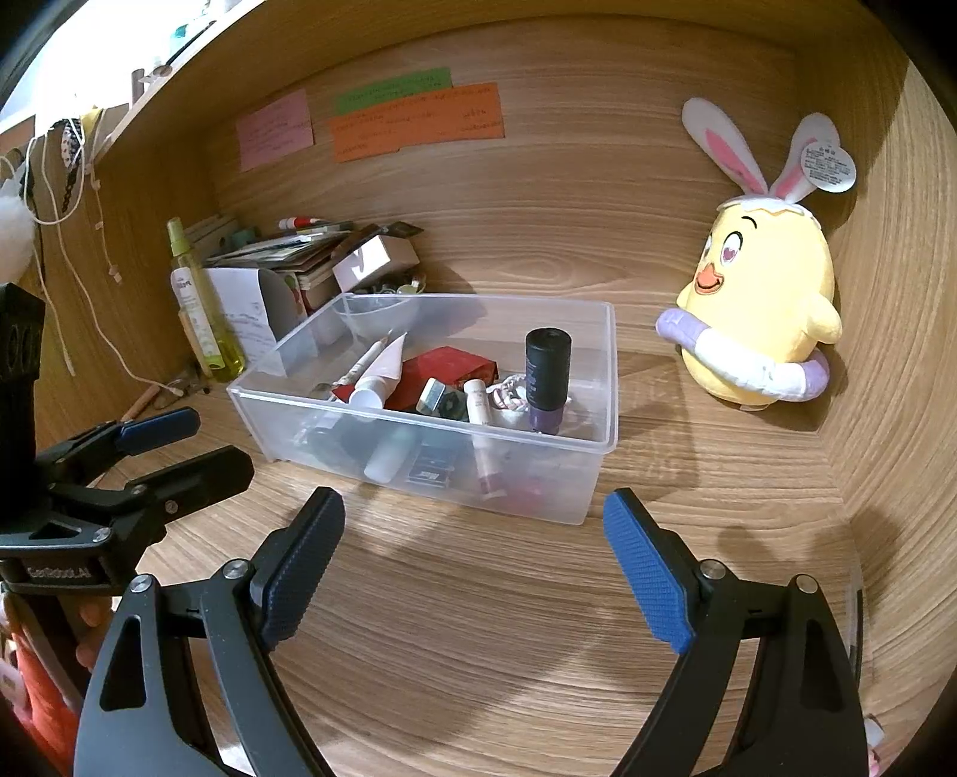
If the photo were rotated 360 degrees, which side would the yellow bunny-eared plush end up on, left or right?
right
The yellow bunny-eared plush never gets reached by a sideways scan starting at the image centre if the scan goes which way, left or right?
left
